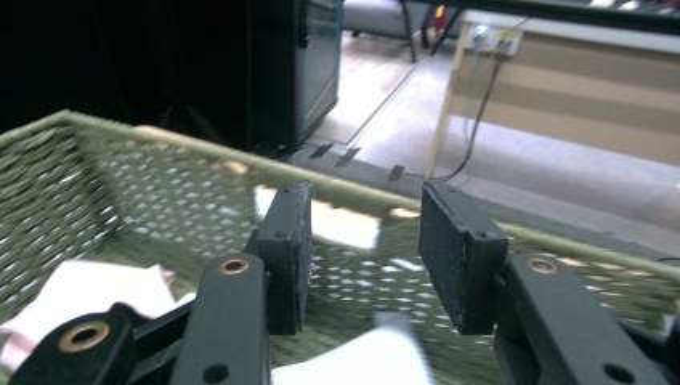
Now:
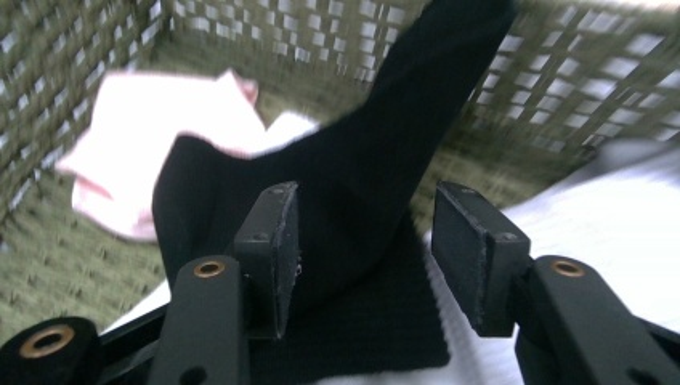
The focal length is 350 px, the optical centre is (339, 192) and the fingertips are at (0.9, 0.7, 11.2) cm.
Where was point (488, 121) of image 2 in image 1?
[319, 301]
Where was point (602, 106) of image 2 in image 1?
[369, 291]
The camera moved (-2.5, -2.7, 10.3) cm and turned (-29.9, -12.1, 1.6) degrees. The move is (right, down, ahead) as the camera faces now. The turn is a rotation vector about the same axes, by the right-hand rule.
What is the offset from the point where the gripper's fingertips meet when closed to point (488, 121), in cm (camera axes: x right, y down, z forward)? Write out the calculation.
In image 1: (319, 301)
Lens distortion: small
With the camera's turn undone = (319, 301) rotated by (29.9, 12.1, -1.6) degrees = (395, 113)
Parallax in x = 395 - 488 = -93 px
Pixels from centre = 395 - 339 = 56 px
Depth = (focal length × move right - pixels from centre × move ahead) / parallax = (350 × (-2.5) - 56 × 10.3) / (-93) = (-875 - 576.8) / (-93) = -1451.8 / (-93) = 15.6 cm
Right of the camera = (x - centre x) × depth / focal length = (488 - 339) × 15.6 / 350 = 6.6 cm
Down from the camera = (y - centre y) × depth / focal length = (121 - 192) × 15.6 / 350 = -3.2 cm
From the fingertips = (right, down, depth) - fingertips = (6.6, -3.2, 15.6) - (0.9, 0.7, 11.2) = (5.7, -3.9, 4.4) cm
Would closing now pinch that exact spot? no
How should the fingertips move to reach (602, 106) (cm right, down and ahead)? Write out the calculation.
In image 1: (369, 291)
Lens distortion: small
With the camera's turn undone = (369, 291) rotated by (29.9, 12.1, -1.6) degrees = (447, 102)
Parallax in x = 447 - 602 = -155 px
Pixels from centre = 447 - 339 = 108 px
Depth = (focal length × move right - pixels from centre × move ahead) / parallax = (350 × (-2.5) - 108 × 10.3) / (-155) = (-875 - 1112.4) / (-155) = -1987.4 / (-155) = 12.8 cm
Right of the camera = (x - centre x) × depth / focal length = (602 - 339) × 12.8 / 350 = 9.6 cm
Down from the camera = (y - centre y) × depth / focal length = (106 - 192) × 12.8 / 350 = -3.1 cm
From the fingertips = (right, down, depth) - fingertips = (9.6, -3.1, 12.8) - (0.9, 0.7, 11.2) = (8.7, -3.8, 1.6) cm
Would closing now pinch that exact spot? no
